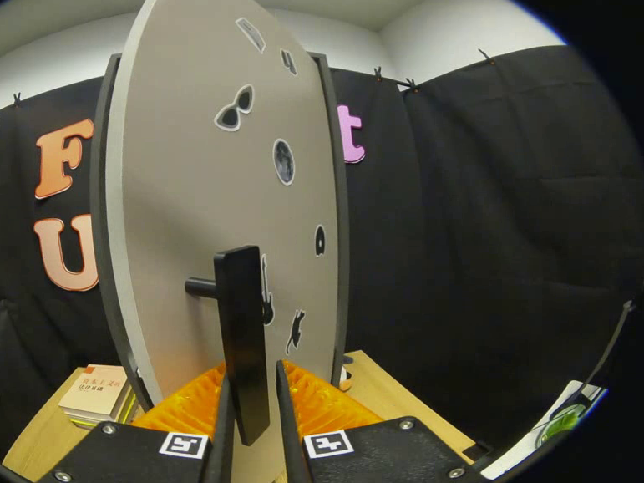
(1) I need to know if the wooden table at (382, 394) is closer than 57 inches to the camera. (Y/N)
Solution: Y
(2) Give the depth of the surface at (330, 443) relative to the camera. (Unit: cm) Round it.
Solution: About 6 centimeters.
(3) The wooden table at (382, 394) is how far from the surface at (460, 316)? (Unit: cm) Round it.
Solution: Roughly 55 centimeters.
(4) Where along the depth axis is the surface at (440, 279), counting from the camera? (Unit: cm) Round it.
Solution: It's 113 centimeters away.
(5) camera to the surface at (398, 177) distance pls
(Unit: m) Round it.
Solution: Close to 1.11 meters.
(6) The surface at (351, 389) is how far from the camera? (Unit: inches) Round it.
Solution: It's 29 inches away.
